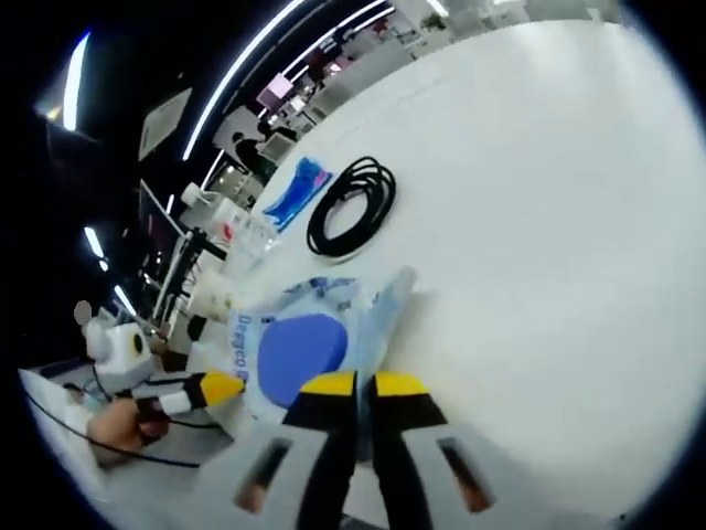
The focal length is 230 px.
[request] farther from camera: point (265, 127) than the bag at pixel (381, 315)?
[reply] yep
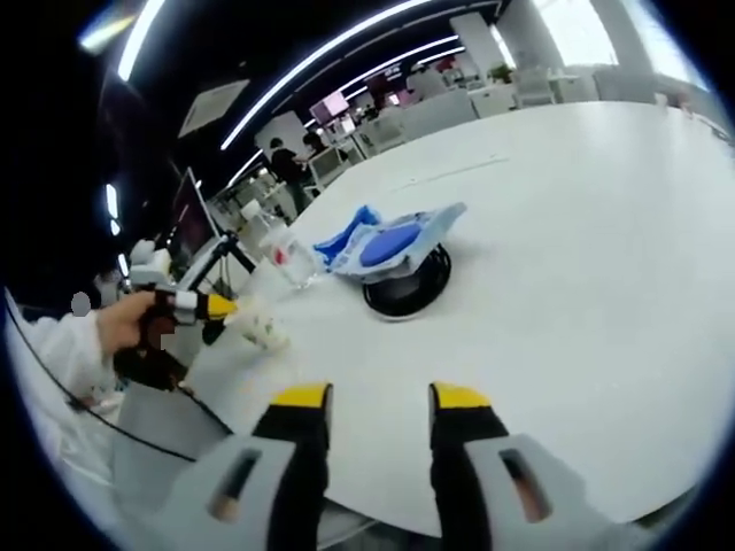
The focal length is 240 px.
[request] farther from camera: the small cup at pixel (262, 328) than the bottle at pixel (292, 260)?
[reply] nope
